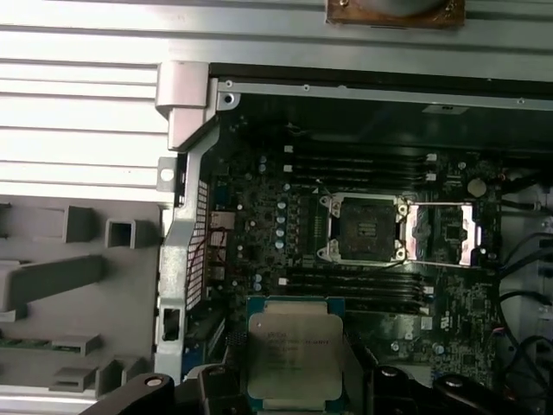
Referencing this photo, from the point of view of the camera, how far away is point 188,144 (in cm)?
23.0

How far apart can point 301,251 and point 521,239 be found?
24.4cm

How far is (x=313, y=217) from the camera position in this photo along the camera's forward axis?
1.191ft

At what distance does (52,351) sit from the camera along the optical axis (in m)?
0.354

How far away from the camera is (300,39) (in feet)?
1.299

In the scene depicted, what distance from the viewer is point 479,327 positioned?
14.14 inches

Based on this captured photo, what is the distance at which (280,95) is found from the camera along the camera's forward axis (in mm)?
220

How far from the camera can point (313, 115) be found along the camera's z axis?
0.271m

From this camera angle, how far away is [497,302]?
0.355 m

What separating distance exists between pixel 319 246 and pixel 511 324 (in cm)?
22.9

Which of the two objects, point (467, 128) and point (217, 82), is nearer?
point (217, 82)

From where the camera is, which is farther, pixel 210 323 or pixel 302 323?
pixel 210 323

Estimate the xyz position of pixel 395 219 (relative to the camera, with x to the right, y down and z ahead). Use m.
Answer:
(0.126, 0.008, 0.360)

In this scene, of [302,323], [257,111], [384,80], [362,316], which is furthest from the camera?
[362,316]

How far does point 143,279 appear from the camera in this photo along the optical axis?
0.378 metres

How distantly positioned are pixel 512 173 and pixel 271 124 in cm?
27.9

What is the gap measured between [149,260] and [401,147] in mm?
301

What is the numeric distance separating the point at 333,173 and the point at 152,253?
0.710ft

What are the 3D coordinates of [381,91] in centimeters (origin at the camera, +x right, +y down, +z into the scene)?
(6.8, -7.7, 21.8)

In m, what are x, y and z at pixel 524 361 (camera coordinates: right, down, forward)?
(0.262, 0.158, 0.356)

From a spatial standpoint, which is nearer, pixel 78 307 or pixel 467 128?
pixel 467 128

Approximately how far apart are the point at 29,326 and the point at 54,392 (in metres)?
0.078

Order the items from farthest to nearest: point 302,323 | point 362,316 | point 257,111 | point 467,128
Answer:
1. point 362,316
2. point 467,128
3. point 257,111
4. point 302,323
